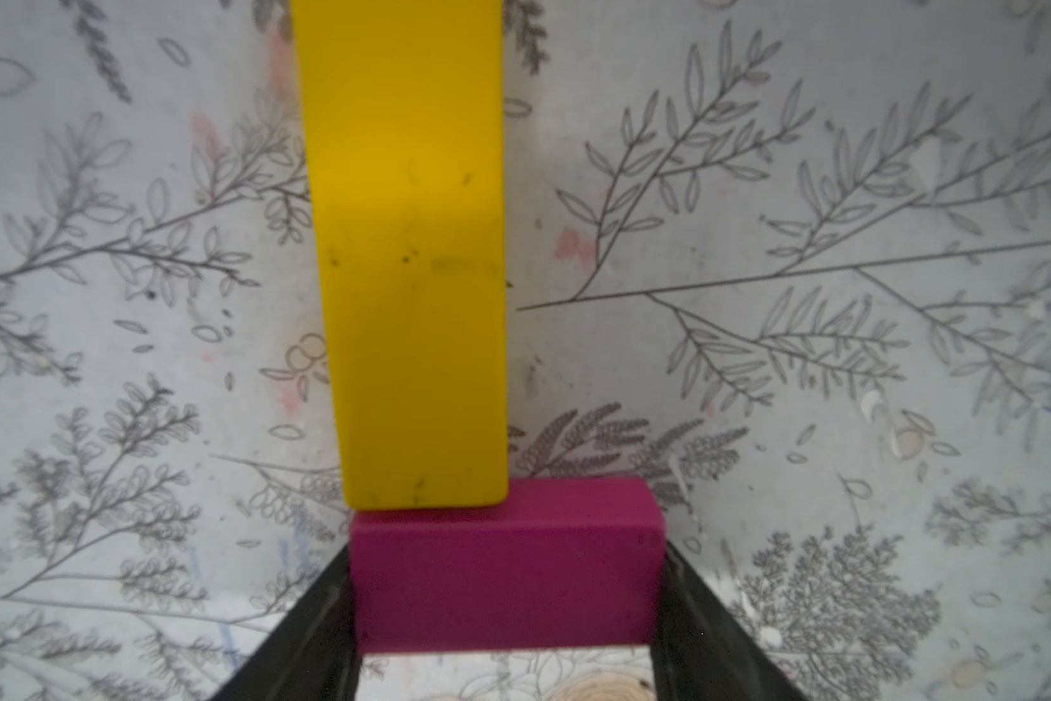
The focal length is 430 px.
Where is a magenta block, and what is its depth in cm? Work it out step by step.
Position in the image: (536, 571)
Opposite edges: (351, 569), (663, 560)
Size in the image = sqrt((663 - 351)^2 + (569 - 560)^2) = 312 px
Actual size: about 6.0 cm
Depth = focal length * actual size / size in the image = 430 * 6.0 / 312 = 8.3 cm
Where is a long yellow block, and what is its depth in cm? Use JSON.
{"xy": [396, 1], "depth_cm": 5.9}
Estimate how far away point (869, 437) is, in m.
0.10
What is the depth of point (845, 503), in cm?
10.0
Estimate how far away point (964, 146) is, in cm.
8.3
